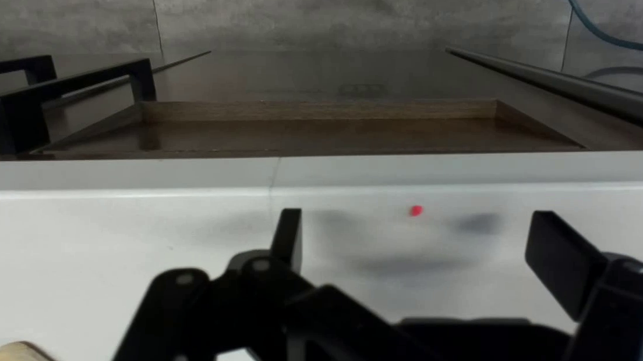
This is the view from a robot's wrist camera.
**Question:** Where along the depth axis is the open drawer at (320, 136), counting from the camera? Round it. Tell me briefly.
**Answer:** Close to 36 cm.

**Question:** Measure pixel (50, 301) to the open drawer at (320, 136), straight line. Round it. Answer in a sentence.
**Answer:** They're about 23 cm apart.

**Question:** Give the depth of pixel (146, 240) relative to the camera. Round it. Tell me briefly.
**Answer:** About 18 cm from the camera.

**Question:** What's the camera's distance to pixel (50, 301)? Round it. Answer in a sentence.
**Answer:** The camera is 19 cm from pixel (50, 301).

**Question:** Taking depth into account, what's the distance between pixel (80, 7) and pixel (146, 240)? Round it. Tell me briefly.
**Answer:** Around 95 cm.

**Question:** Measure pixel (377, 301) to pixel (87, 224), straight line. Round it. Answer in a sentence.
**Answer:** I get 12 cm.

